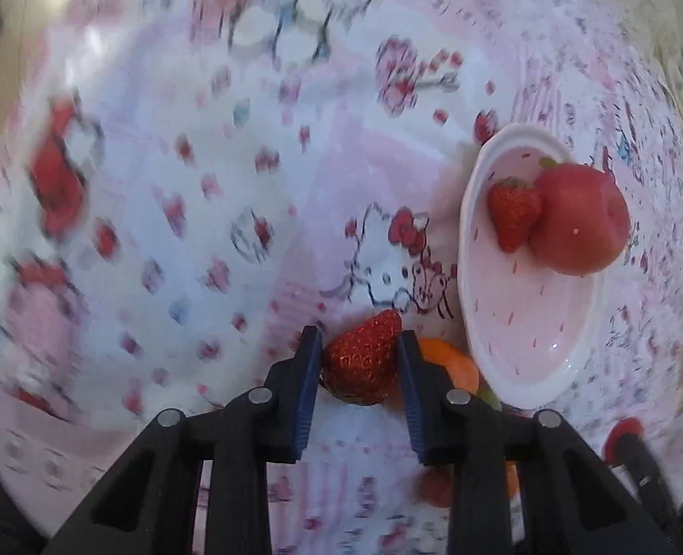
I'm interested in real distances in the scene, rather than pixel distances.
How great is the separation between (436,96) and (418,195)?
62 mm

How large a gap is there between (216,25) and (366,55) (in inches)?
3.10

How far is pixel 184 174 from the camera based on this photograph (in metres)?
0.106

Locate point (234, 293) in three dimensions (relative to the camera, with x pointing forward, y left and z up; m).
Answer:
(0.121, 0.044, -0.007)

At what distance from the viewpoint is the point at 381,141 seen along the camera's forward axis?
0.139 metres

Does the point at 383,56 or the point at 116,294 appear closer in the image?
the point at 116,294

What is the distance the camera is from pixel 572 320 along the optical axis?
21.2 cm

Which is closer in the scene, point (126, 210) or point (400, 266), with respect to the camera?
point (126, 210)

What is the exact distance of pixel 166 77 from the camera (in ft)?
0.306

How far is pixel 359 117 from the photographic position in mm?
133

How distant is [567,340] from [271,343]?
23.6cm

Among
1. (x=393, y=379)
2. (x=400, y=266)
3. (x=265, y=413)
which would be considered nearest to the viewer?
(x=265, y=413)

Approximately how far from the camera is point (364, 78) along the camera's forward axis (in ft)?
0.433

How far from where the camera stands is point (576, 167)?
15.3 cm

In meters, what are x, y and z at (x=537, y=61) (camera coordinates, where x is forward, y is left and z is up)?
(0.179, -0.171, 0.188)

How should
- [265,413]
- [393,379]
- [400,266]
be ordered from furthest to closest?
1. [400,266]
2. [393,379]
3. [265,413]

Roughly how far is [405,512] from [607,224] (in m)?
0.224

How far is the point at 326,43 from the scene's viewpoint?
0.394ft

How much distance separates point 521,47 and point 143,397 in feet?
1.123

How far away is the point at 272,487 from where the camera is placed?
0.360ft

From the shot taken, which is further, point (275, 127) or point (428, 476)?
point (428, 476)

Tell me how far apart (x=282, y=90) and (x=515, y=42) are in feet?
0.688

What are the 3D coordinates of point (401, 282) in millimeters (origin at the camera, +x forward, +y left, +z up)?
(149, -29, -2)
